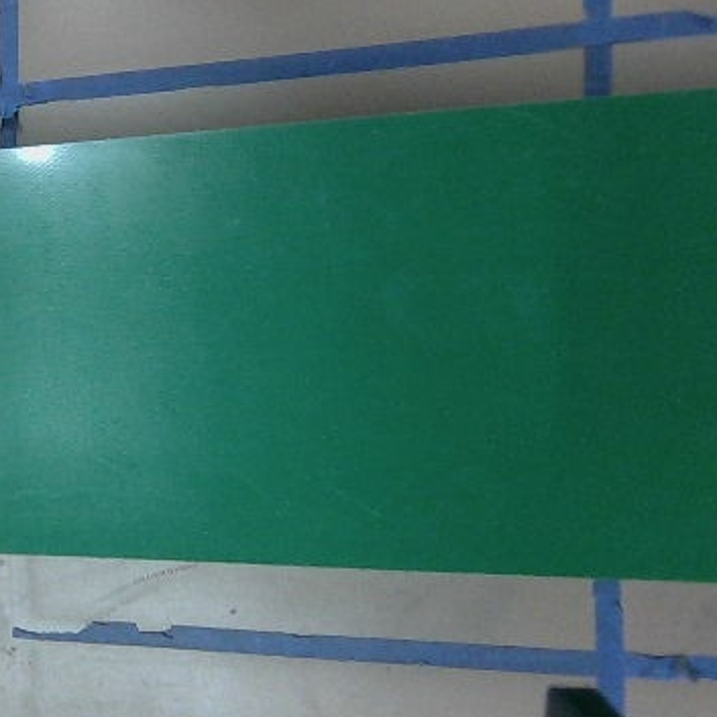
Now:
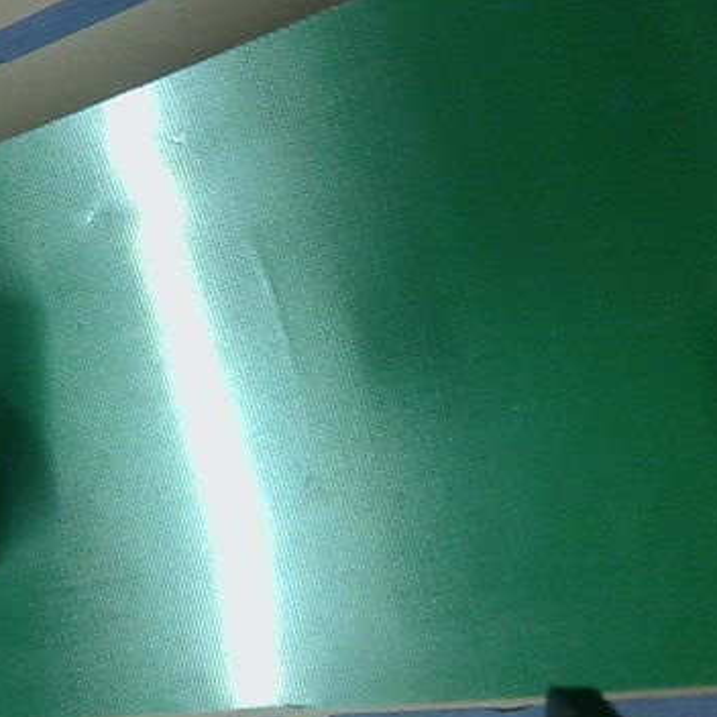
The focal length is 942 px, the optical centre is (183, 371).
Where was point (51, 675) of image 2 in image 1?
[1, 518]
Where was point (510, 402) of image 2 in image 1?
[360, 376]
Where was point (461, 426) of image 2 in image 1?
[328, 386]
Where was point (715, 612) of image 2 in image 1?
[449, 525]
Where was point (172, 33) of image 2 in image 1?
[192, 115]
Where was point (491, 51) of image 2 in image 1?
[396, 171]
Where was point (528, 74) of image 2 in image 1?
[413, 189]
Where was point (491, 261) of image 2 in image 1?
[369, 290]
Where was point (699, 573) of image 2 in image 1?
[445, 499]
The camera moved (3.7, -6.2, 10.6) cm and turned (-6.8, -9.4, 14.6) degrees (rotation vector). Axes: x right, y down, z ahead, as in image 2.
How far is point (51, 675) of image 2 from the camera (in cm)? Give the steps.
Same point in image 1: (1, 518)
Lens distortion: small
Without the rotation = (1, 518) rotated by (6.8, 9.4, -14.6) degrees = (185, 425)
Parallax in y = 425 - 675 = -250 px
Pixels from centre = 425 - 371 = 54 px
Depth = (focal length * move down - pixels from centre * move ahead) / parallax = (942 * (-6.2) - 54 * 10.6) / (-250) = (-5840.4 - 572.4) / (-250) = -6412.8 / (-250) = 25.7 cm
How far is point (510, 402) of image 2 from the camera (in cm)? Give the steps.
Same point in image 1: (360, 376)
Lens distortion: small
Without the rotation = (360, 376) rotated by (6.8, 9.4, -14.6) degrees = (508, 195)
Parallax in y = 195 - 402 = -207 px
Pixels from centre = 195 - 371 = -176 px
Depth = (focal length * move down - pixels from centre * move ahead) / parallax = (942 * (-6.2) - (-176) * 10.6) / (-207) = (-5840.4 - (-1865.6)) / (-207) = -3974.8 / (-207) = 19.2 cm
